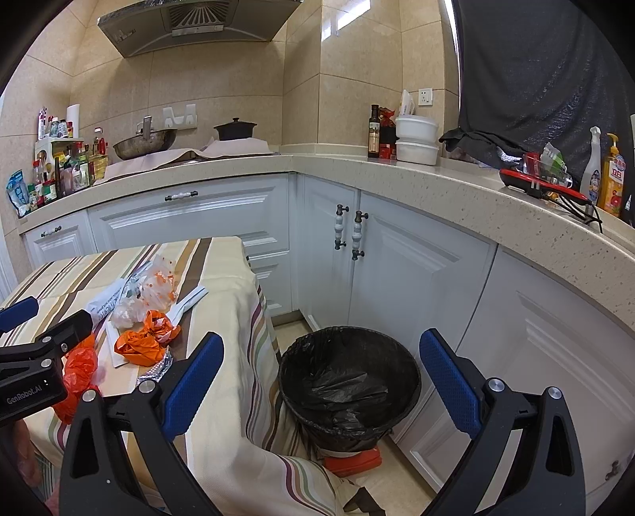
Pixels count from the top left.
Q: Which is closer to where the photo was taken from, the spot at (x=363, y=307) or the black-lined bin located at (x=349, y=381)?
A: the black-lined bin located at (x=349, y=381)
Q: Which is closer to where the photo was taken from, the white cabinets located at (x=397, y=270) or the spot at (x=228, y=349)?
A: the spot at (x=228, y=349)
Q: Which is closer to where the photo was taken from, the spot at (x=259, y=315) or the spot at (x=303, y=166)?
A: the spot at (x=259, y=315)
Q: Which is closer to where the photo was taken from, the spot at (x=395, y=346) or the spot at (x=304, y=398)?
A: the spot at (x=304, y=398)
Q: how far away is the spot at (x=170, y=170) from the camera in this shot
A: ~62.8 centimetres
